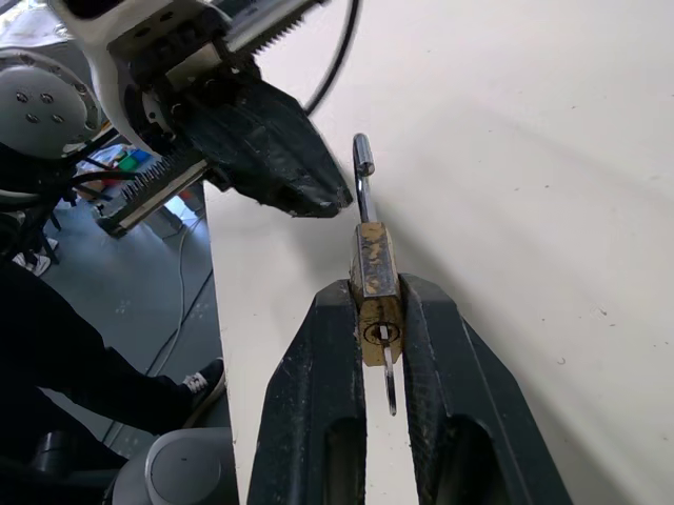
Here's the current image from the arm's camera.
1. which is nearer, pixel (483, 234) or the brass padlock located at (374, 282)
brass padlock located at (374, 282)
2. How far is pixel (587, 440) from me, looking through this camera (inches)?
5.2
3. How far is pixel (159, 172) from me, looking through this camera (inches)?
5.5
4. What is the true 3D distance from pixel (207, 22) to the brass padlock located at (374, 282) (inches)?
4.0
5. Depth-wise, which is further back, pixel (207, 22) or pixel (372, 270)?
pixel (207, 22)
6. What's the camera depth reading for pixel (412, 215) (inches)?
8.9
7. How far is pixel (278, 424) from where the picture was taken (inches)?
2.4
